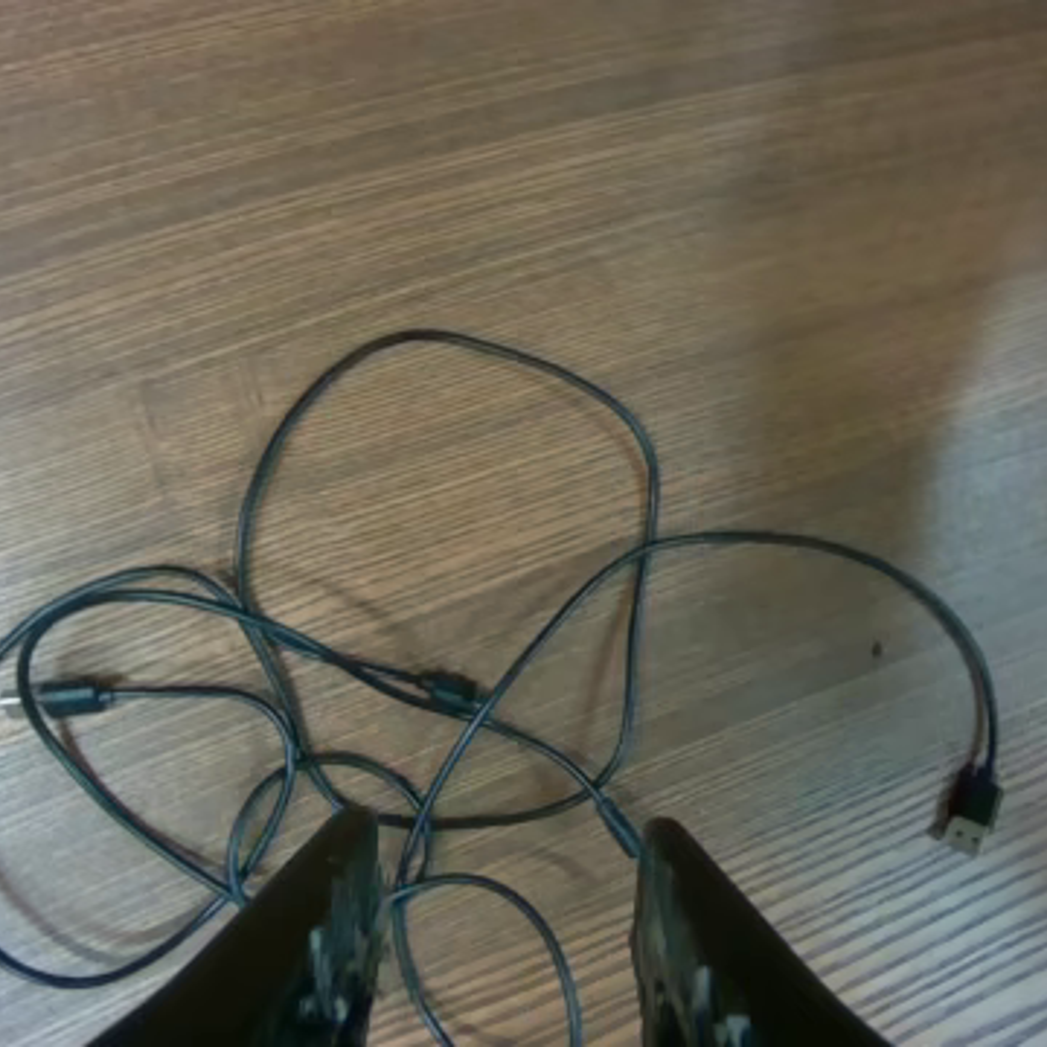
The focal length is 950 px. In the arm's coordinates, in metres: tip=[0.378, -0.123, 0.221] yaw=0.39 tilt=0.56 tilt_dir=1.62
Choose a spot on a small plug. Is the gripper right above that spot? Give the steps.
Small plug: at (972, 804)
Where the gripper would land: (379, 679)
Error right in the image: about 0.231 m
Error up in the image: about -0.053 m
Image right, in the arm's axes = (cos(yaw), sin(yaw)) = (cos(0.39), sin(0.39)) = (0.925, 0.380)
Image up, in the arm's axes = (-sin(yaw), cos(yaw)) = (-0.380, 0.925)
Move = error right * image right + error up * image up = 0.231 * (0.925, 0.380) + (-0.053) * (-0.380, 0.925) = (0.234, 0.039) m
Goal = tip + move = (0.378, -0.123) + (0.234, 0.039) = (0.612, -0.084) m
Length of the move = sqrt(0.234^2 + 0.039^2) = 0.237 m
Lined up (within 0.02 m)? 0.237 >= 0.02, so no
